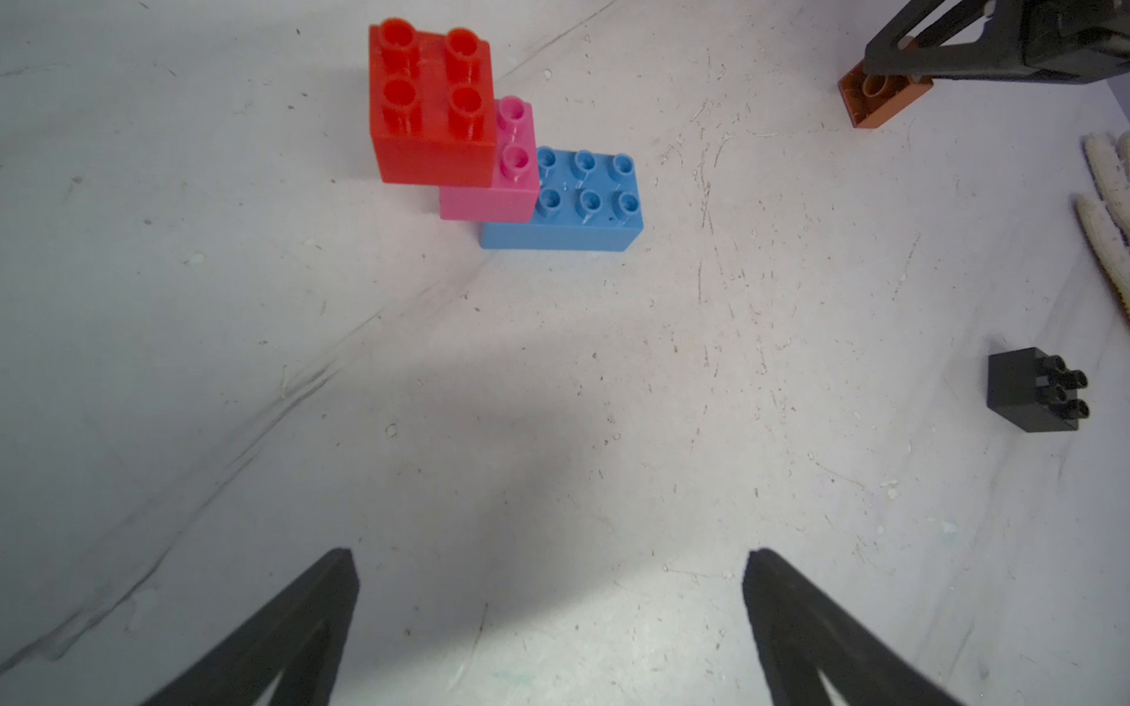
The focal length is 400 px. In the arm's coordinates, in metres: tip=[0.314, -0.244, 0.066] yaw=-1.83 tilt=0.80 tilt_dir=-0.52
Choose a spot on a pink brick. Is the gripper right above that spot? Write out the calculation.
Pink brick: at (489, 202)
Where the gripper would land: (520, 543)
Offset right in the picture ≈ -0.019 m
Offset up in the picture ≈ 0.100 m
Picture right, in the arm's axes = (cos(yaw), sin(yaw)) = (cos(-1.83), sin(-1.83)) = (-0.256, -0.967)
Picture up, in the arm's axes = (-sin(yaw), cos(yaw)) = (0.967, -0.256)
Move = offset right × picture right + offset up × picture up = -0.019 × (-0.256, -0.967) + 0.100 × (0.967, -0.256) = (0.102, -0.007) m
New position = tip + move = (0.314, -0.244) + (0.102, -0.007) = (0.416, -0.251) m
Length of the move = √(0.102² + (-0.007)²) = 0.102 m
Lined up (within 0.02 m)? 0.102 ≥ 0.02, so no
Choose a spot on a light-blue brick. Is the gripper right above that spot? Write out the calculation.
Light-blue brick: at (562, 231)
Where the gripper would land: (520, 543)
Offset right in the picture ≈ 0.010 m
Offset up in the picture ≈ 0.105 m
Picture right, in the arm's axes = (cos(yaw), sin(yaw)) = (cos(-1.83), sin(-1.83)) = (-0.256, -0.967)
Picture up, in the arm's axes = (-sin(yaw), cos(yaw)) = (0.967, -0.256)
Move = offset right × picture right + offset up × picture up = 0.010 × (-0.256, -0.967) + 0.105 × (0.967, -0.256) = (0.099, -0.037) m
New position = tip + move = (0.314, -0.244) + (0.099, -0.037) = (0.413, -0.281) m
Length of the move = √(0.099² + (-0.037)²) = 0.106 m
Lined up (within 0.02 m)? 0.106 ≥ 0.02, so no
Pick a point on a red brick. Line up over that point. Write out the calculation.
Red brick: at (431, 103)
Where the gripper would land: (520, 543)
Offset right in the picture ≈ -0.038 m
Offset up in the picture ≈ 0.108 m
Picture right, in the arm's axes = (cos(yaw), sin(yaw)) = (cos(-1.83), sin(-1.83)) = (-0.256, -0.967)
Picture up, in the arm's axes = (-sin(yaw), cos(yaw)) = (0.967, -0.256)
Move = offset right × picture right + offset up × picture up = -0.038 × (-0.256, -0.967) + 0.108 × (0.967, -0.256) = (0.114, 0.009) m
New position = tip + move = (0.314, -0.244) + (0.114, 0.009) = (0.428, -0.235) m
Length of the move = √(0.114² + 0.009²) = 0.114 m
Already lined up (within 0.02 m)? 0.114 ≥ 0.02, so no
